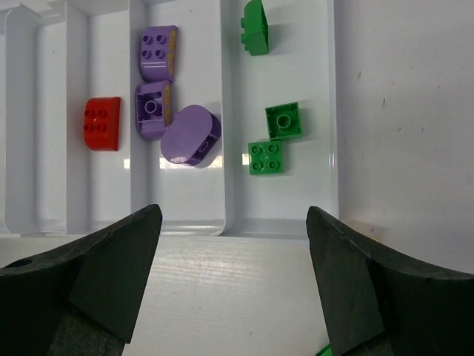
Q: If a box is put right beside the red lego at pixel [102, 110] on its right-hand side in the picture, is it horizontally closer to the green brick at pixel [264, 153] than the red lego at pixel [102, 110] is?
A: Yes
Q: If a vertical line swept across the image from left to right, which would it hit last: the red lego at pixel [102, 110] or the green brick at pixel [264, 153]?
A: The green brick
